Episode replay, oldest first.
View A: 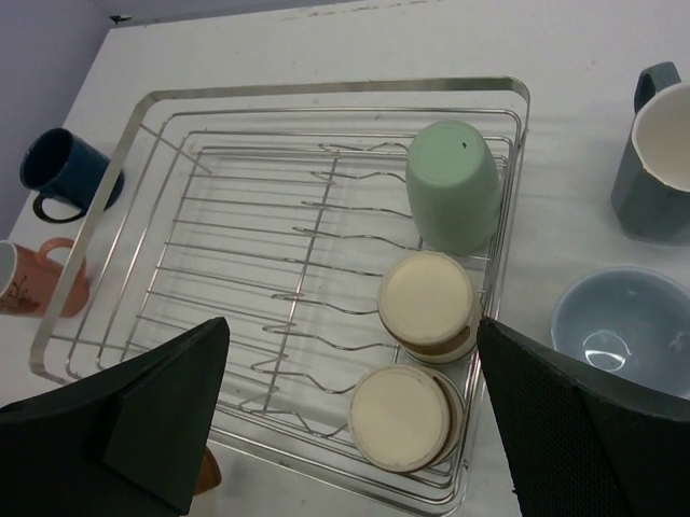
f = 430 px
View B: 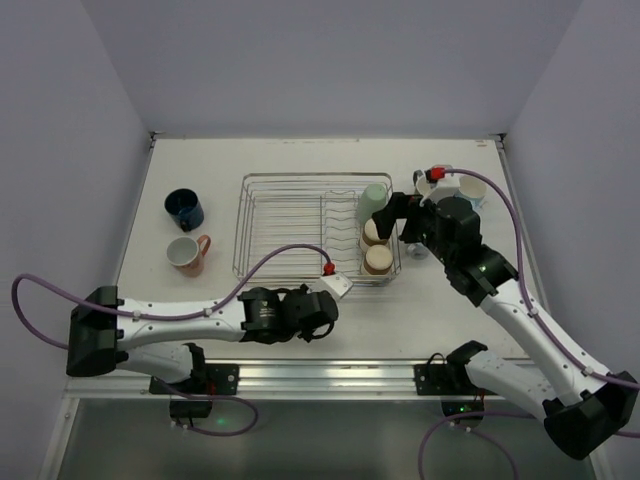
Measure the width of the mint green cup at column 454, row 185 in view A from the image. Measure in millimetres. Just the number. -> 67
